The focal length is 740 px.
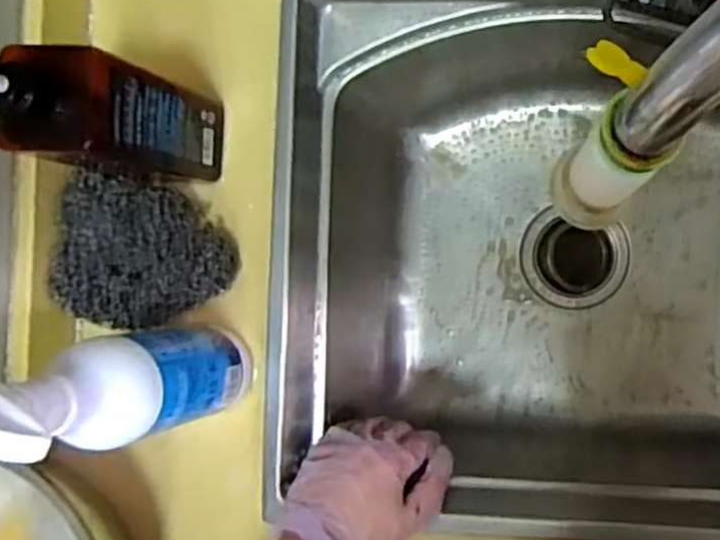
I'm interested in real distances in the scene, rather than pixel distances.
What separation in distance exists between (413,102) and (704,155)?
291 mm

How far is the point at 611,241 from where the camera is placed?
2.309ft

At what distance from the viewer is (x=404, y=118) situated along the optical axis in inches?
29.12

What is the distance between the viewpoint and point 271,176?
596mm

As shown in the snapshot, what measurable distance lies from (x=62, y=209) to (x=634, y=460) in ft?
1.731

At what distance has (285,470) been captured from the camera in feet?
1.928

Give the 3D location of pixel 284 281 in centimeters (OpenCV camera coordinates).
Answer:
(-5.0, 0.9, 58.8)

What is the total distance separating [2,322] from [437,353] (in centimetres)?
35.7

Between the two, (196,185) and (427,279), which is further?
(427,279)

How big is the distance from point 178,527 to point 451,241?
0.347 metres

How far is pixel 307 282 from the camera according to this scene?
1.970ft

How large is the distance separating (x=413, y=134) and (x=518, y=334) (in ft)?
0.747

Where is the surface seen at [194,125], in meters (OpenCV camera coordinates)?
(-0.110, -0.104, 0.572)

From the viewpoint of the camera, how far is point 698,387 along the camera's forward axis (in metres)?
0.665

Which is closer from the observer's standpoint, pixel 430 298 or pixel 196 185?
pixel 196 185

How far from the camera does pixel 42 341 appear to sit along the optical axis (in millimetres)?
610

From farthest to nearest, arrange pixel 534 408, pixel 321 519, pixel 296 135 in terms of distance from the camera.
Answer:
pixel 534 408 → pixel 296 135 → pixel 321 519

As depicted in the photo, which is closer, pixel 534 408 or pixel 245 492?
pixel 245 492

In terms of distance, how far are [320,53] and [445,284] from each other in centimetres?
26.8

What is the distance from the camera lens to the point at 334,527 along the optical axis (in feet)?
1.740

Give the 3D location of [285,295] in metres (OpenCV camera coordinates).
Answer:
(-0.050, 0.019, 0.589)

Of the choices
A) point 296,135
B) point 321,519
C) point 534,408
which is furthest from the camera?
point 534,408

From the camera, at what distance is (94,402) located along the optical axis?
472 millimetres
